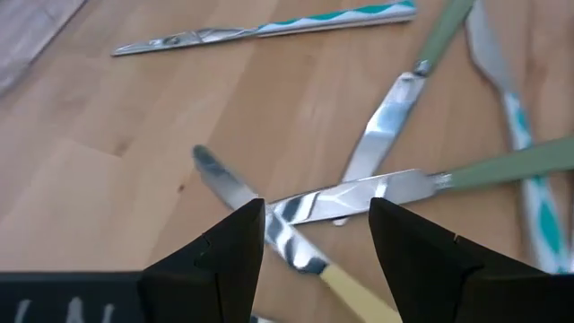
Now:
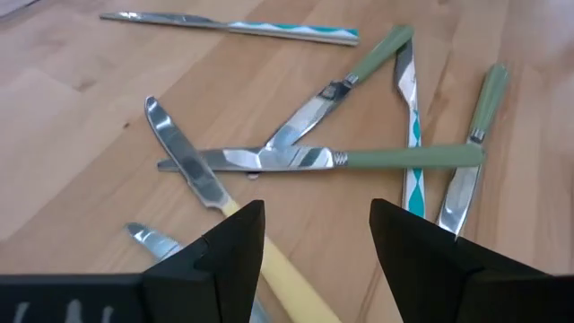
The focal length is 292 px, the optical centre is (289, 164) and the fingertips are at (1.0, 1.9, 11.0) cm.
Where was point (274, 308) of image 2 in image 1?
out of view
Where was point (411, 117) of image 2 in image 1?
[507, 104]
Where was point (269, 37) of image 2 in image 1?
[306, 33]
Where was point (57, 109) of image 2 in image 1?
[103, 184]
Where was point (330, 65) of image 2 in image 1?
[390, 54]
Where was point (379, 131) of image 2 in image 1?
[472, 129]
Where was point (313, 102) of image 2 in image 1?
[384, 108]
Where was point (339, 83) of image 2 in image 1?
[410, 75]
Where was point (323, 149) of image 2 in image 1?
[413, 173]
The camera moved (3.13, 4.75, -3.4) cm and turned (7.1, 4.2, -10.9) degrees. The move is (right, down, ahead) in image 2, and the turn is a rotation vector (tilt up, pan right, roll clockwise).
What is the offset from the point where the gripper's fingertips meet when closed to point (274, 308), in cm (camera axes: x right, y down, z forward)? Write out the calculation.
Same point in image 1: out of view, so can't triangulate
Depth ≈ 15.4 cm
Right of the camera = (x − centre x) × depth ÷ focal length = (274 − 289) × 15.4 ÷ 292 = -0.8 cm
Down from the camera = (y − centre y) × depth ÷ focal length = (308 − 164) × 15.4 ÷ 292 = 7.6 cm
Offset = (right, down, depth) − fingertips = (-0.8, 7.6, 15.4) − (1.0, 1.9, 11.0) = (-1.8, 5.7, 4.4) cm
Between the fingers? no
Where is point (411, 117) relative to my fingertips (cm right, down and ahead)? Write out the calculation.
Same point in image 1: (507, 104)
Lens distortion: small
Without the rotation = (507, 104) rotated by (-7.1, -4.2, 10.9) degrees = (477, 180)
Shift in x = 477 − 411 = 66 px
Pixels from centre = 477 − 289 = 188 px
Depth = (focal length × move right − pixels from centre × move ahead) ÷ shift = (292 × 3.13 − 188 × (-3.4)) ÷ 66 = (913.96 − (-639.2)) ÷ 66 = 1553.16 ÷ 66 = 23.5 cm
Right of the camera = (x − centre x) × depth ÷ focal length = (411 − 289) × 23.5 ÷ 292 = 9.8 cm
Down from the camera = (y − centre y) × depth ÷ focal length = (117 − 164) × 23.5 ÷ 292 = -3.8 cm
Offset = (right, down, depth) − fingertips = (9.8, -3.8, 23.5) − (1.0, 1.9, 11.0) = (8.8, -5.7, 12.5) cm
Between the fingers? no
